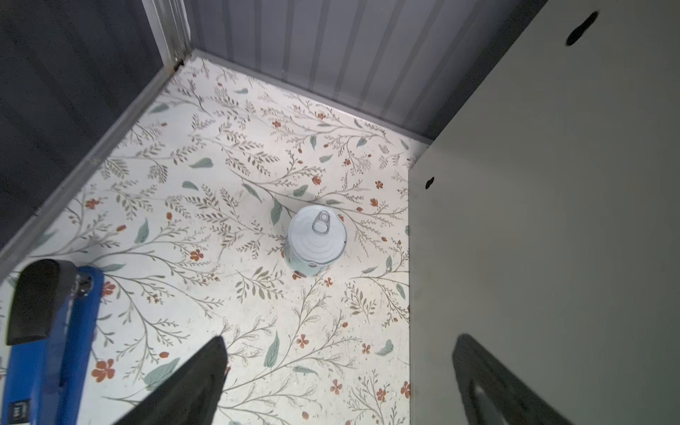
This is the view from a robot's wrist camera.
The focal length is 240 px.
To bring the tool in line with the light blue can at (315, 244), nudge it left.
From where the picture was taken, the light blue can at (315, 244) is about 0.289 m away.
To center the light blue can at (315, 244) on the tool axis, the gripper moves 0.027 m left and 0.074 m down.
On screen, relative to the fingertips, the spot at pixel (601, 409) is lower.
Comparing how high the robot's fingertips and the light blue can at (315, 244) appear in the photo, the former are lower.
